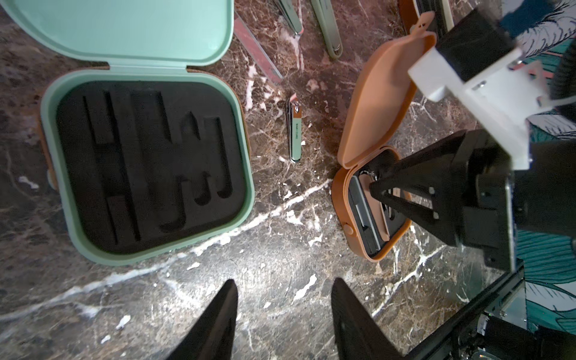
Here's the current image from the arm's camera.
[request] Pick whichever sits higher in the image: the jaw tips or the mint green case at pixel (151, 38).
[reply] the mint green case at pixel (151, 38)
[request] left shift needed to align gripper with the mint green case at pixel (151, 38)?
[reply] yes
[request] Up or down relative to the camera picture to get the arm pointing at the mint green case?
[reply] up
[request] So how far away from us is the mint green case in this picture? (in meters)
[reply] 0.121
